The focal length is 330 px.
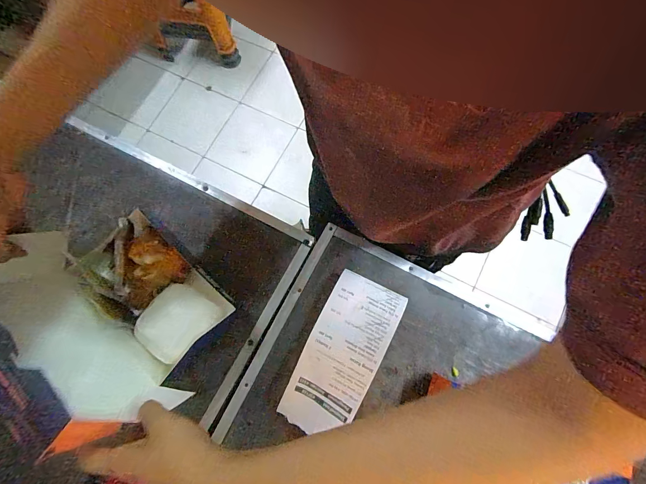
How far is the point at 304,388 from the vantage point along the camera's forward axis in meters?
0.36

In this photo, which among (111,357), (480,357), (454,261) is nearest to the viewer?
(111,357)

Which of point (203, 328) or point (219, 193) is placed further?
point (219, 193)

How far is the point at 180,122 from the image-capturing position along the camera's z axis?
141.3cm

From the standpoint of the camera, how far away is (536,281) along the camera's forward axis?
1.375 feet

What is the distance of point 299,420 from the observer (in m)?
0.36

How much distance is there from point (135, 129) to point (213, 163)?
347mm

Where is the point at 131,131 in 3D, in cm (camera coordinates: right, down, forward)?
(-79.2, -45.8, 135.1)

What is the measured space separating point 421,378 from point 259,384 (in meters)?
0.19

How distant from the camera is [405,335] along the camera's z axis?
15.60 inches

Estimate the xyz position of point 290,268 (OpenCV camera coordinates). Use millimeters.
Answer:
(-42, 34, 422)

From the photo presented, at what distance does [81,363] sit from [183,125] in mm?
1298

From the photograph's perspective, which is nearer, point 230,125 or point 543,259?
point 543,259

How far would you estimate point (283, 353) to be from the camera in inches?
15.44

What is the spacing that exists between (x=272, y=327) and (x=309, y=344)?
6.5 cm

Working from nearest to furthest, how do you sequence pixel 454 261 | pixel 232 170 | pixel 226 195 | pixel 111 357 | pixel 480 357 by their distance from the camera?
pixel 111 357 < pixel 480 357 < pixel 226 195 < pixel 454 261 < pixel 232 170

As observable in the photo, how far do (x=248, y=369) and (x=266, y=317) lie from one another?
0.210 ft

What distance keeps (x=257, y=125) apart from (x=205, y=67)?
0.37 m

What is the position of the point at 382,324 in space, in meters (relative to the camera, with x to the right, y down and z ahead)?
(0.064, 0.089, 0.352)

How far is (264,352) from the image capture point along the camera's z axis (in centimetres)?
39.3

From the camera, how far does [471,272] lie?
1.588ft

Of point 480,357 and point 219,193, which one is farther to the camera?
point 219,193

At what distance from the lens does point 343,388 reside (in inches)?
13.66
